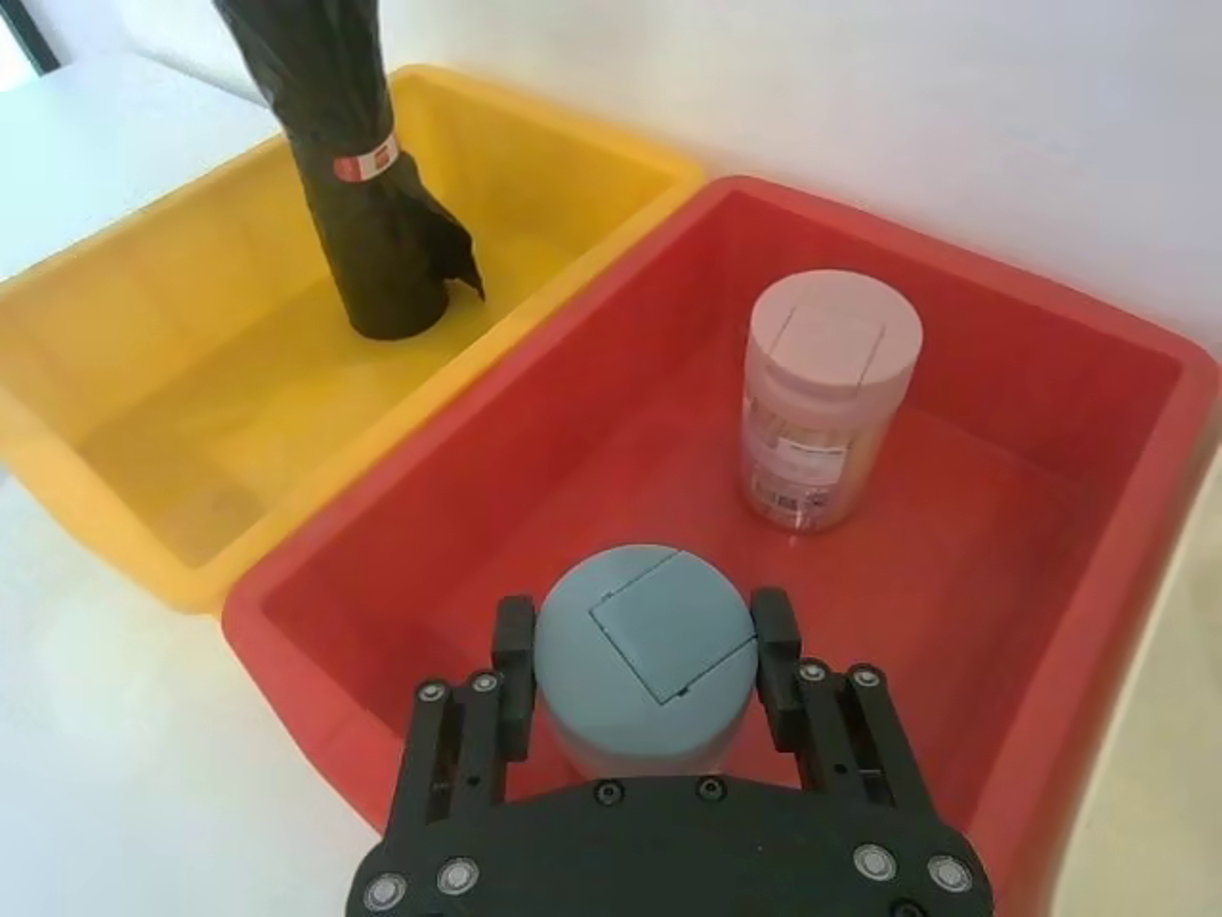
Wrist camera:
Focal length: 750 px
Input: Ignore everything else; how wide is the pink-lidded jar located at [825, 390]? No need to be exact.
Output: Approx. 0.05 metres
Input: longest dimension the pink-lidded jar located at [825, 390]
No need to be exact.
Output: Approx. 0.09 metres
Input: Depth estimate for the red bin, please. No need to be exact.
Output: Approx. 0.26 metres
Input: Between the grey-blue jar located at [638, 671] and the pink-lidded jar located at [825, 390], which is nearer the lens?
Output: The grey-blue jar
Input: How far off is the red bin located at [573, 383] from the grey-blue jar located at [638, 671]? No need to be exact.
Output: Approx. 0.13 metres
